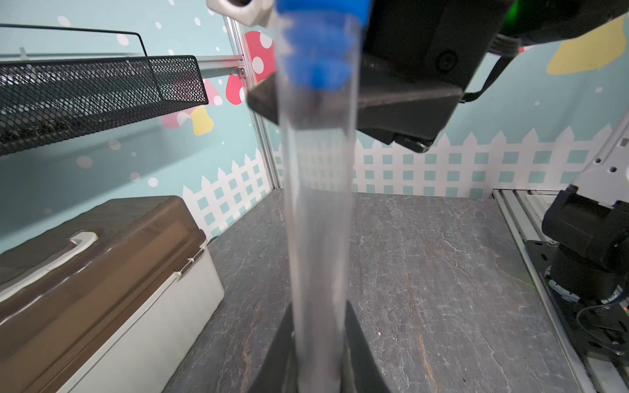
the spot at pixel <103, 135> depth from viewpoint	444 millimeters
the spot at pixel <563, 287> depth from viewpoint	325 millimeters
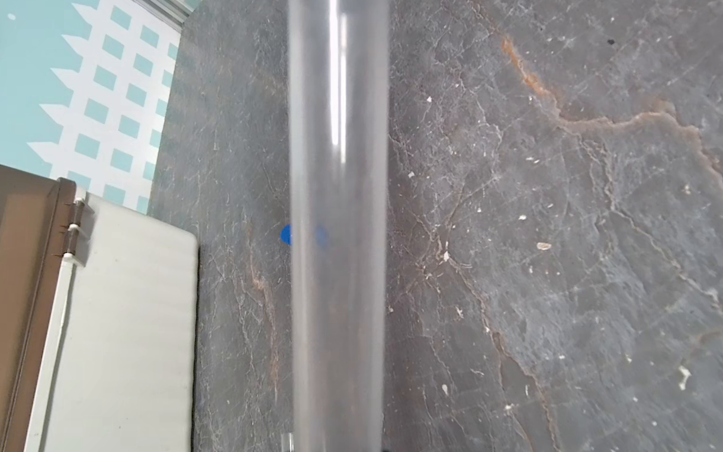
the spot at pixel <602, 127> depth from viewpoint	213 millimeters
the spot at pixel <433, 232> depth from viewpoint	256 millimeters
